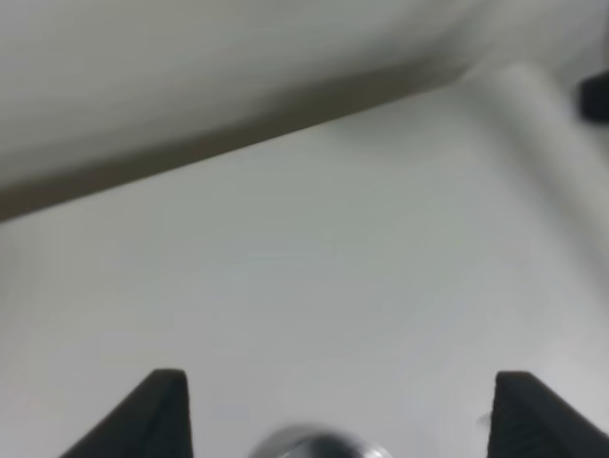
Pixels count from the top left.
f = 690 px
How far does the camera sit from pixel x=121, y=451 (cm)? Around 9.0 centimeters.
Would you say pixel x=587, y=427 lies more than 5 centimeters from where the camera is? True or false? True.
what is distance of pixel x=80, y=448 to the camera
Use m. Around 0.092 meters.
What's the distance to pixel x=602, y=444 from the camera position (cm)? Around 9.3 centimeters.
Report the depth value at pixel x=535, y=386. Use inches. Around 4.3 inches.
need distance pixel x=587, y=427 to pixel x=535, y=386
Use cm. Around 1.2 centimeters.
